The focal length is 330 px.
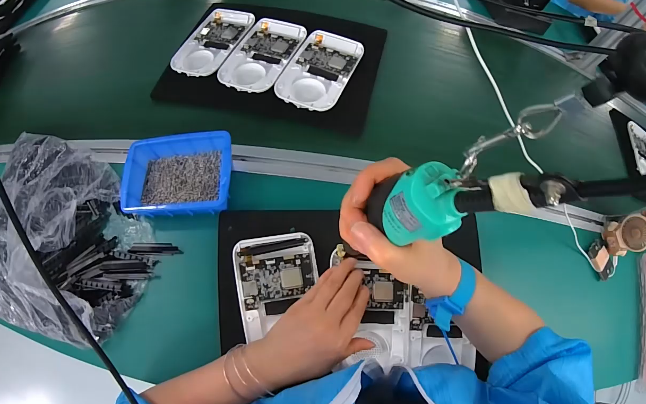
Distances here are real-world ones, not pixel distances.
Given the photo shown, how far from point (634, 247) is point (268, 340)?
60.8 centimetres

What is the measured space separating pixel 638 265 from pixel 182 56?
948mm

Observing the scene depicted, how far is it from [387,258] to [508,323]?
0.177 m

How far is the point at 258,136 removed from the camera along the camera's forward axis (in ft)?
1.511

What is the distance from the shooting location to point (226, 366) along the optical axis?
284 mm

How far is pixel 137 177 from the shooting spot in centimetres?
39.1

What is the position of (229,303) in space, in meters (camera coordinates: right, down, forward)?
(-0.111, 0.115, 0.356)

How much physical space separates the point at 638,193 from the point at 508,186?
0.744 metres

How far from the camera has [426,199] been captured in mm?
167

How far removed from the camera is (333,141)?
1.499ft

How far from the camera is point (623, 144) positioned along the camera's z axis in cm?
51.3

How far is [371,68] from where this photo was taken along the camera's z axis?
0.500m

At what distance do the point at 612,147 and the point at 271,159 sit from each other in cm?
71.8

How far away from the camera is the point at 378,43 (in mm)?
526

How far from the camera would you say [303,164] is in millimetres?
436

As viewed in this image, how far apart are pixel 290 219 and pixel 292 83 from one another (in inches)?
8.33

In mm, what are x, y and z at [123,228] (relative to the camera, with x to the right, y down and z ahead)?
(-280, 27, 394)

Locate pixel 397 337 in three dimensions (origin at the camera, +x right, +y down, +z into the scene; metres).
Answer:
(0.086, 0.158, 0.353)
